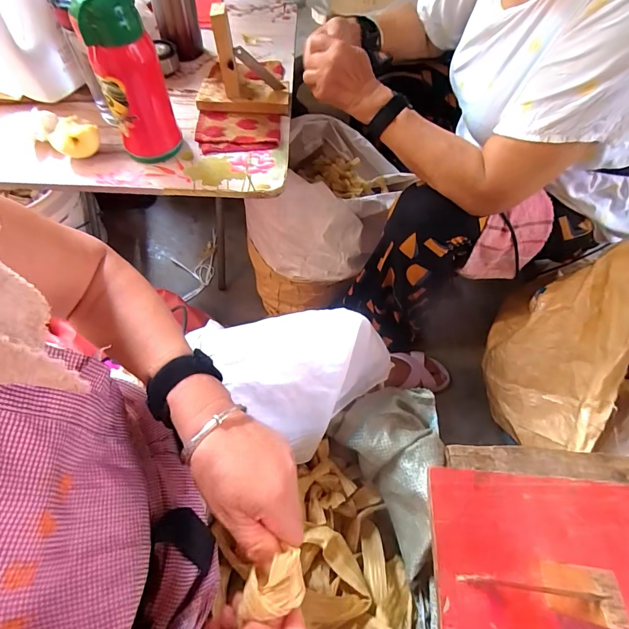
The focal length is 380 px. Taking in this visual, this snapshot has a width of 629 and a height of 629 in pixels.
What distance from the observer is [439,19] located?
2.175ft

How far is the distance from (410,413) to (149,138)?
1.726 ft

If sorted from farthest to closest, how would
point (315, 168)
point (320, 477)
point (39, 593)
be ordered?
point (315, 168) → point (320, 477) → point (39, 593)

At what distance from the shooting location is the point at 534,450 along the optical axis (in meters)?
0.437

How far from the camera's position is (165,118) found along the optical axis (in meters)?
0.499

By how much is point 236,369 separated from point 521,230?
0.497m

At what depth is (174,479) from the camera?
0.374 meters

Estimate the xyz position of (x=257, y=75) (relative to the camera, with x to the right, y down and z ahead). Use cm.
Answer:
(-9.6, -40.0, 59.4)

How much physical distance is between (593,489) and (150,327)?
458 millimetres

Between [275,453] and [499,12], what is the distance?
678 mm

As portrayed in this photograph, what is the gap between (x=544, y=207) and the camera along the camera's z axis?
608 millimetres

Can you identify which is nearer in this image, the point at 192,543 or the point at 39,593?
the point at 39,593

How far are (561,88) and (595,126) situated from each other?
58 mm

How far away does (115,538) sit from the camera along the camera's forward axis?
0.268 meters

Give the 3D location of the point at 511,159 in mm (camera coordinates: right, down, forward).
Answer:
(249, -200, 477)

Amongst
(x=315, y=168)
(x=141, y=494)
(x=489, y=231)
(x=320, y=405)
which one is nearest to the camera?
(x=141, y=494)

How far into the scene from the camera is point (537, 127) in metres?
0.453

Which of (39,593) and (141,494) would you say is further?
(141,494)

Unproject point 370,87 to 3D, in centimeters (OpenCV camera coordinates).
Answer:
(7.8, -32.3, 51.2)

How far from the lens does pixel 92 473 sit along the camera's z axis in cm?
27.3

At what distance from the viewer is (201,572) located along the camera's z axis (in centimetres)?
36.8

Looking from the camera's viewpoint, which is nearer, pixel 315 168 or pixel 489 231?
pixel 489 231

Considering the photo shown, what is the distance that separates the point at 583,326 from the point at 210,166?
2.131 feet
